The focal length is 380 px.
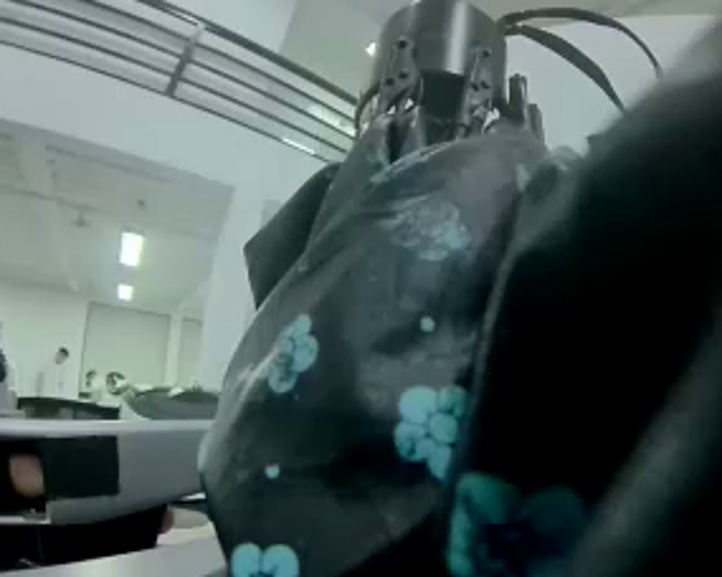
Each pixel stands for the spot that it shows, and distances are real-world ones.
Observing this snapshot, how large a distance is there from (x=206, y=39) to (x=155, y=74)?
0.532m

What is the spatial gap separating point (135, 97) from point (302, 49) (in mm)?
1759

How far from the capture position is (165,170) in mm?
2578

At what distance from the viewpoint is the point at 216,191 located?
2755mm

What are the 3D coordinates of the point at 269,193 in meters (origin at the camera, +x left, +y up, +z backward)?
(0.686, 0.705, -2.875)

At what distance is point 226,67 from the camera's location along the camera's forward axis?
281.6cm

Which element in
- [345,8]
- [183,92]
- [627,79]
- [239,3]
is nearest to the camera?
[627,79]

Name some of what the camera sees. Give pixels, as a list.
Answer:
- umbrella [393, 408]

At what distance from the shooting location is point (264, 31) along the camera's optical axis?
10.441 ft

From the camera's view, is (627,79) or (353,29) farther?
(353,29)

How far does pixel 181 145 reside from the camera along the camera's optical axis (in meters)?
2.579

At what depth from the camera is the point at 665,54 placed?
126.5 centimetres

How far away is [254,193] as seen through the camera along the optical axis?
280.9 cm

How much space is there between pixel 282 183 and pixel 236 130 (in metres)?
0.525

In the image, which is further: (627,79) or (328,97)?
(328,97)

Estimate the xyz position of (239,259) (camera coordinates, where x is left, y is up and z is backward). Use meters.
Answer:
(0.841, 0.204, -2.676)

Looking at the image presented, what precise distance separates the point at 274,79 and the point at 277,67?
0.568 feet

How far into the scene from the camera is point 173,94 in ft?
8.434
